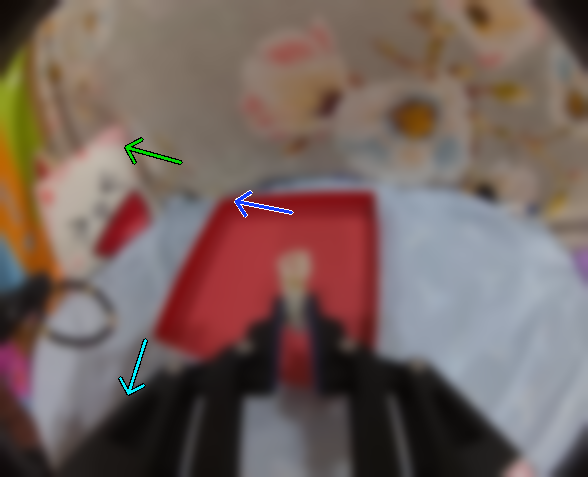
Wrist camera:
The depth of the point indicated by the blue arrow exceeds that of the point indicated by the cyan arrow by 153 mm.
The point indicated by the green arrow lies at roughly 445 mm from the camera.
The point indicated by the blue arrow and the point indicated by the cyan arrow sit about 346 mm from each other.
